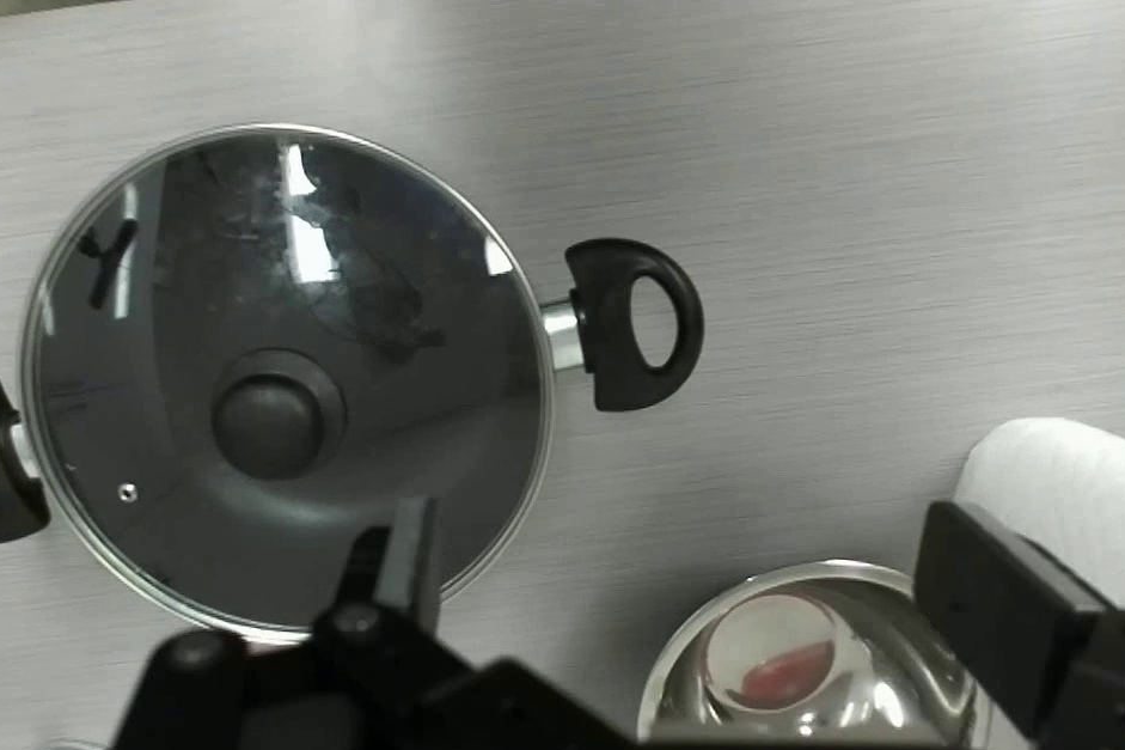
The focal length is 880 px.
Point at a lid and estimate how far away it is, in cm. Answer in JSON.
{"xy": [288, 360], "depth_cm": 36.8}
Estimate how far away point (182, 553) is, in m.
0.430
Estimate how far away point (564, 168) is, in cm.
48.6
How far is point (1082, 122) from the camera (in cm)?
47.8
